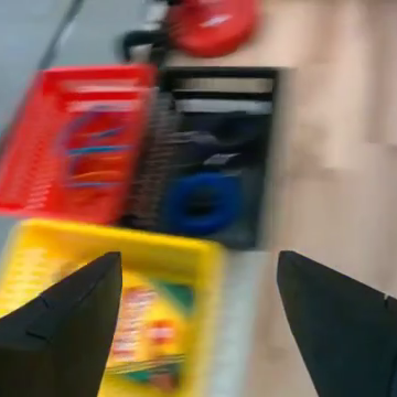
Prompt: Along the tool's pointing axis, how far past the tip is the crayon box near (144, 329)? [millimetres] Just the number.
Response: 116

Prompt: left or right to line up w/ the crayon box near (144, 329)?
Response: left

